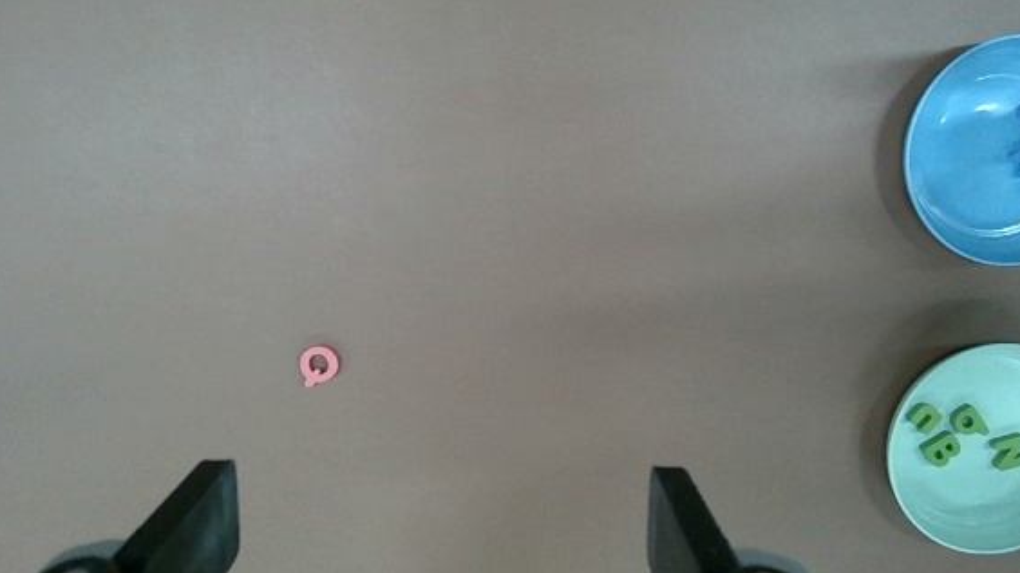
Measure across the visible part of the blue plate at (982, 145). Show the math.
Physical span ≈ 18.8 cm
Edge pixels: (982, 44), (982, 263)
Span in pixels = 263 - 44 = 219 px
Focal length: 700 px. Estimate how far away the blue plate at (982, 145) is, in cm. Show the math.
Distance from the camera = focal length × physical span / span in pixels = 700 × 18.8 / 219 = 60.1 cm
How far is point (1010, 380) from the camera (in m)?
0.641
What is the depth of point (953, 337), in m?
0.640
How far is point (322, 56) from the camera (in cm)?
59.0
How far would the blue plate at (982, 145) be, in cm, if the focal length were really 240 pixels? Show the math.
Distance from the camera = focal length × physical span / span in pixels = 240 × 18.8 / 219 = 20.6 cm
